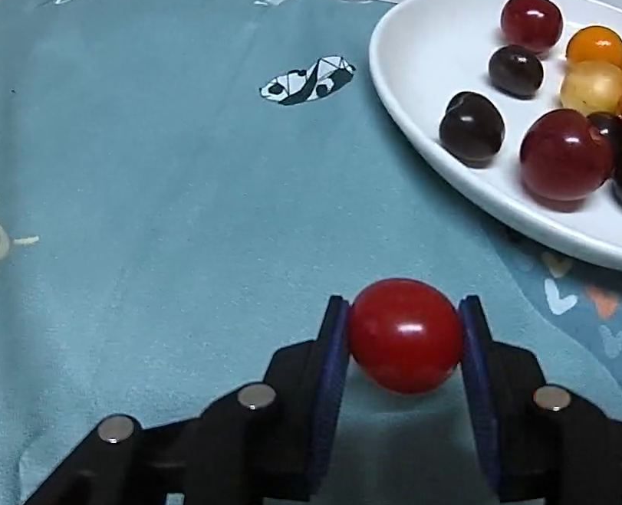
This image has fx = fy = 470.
Tell me the distance from the viewpoint to the small red tomato @ [404, 336]. In inches, please. A rough figure will do. Write numbers in words.
Answer: four inches
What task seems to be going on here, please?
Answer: Picking up small round fruits
ok so the spot at [518, 226] and the white oval plate @ [426, 63], which one is further away from the camera in this shot
Answer: the white oval plate @ [426, 63]
How far is the small red tomato @ [404, 336] located from the teal patterned cloth @ [134, 162], in inches? A rough figure will do. Write numbers in words.
Answer: six inches
depth of the teal patterned cloth @ [134, 162]
In inches, please. A rough figure will do. Write numbers in words.
Answer: eight inches
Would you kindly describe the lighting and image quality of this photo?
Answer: Fairly even lighting, slightly soft focus
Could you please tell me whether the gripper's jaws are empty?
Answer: No, the jaws are holding something.
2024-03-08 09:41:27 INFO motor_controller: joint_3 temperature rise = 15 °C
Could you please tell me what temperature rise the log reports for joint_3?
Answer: The log reports a temperature rise of 15 °C for joint_3.
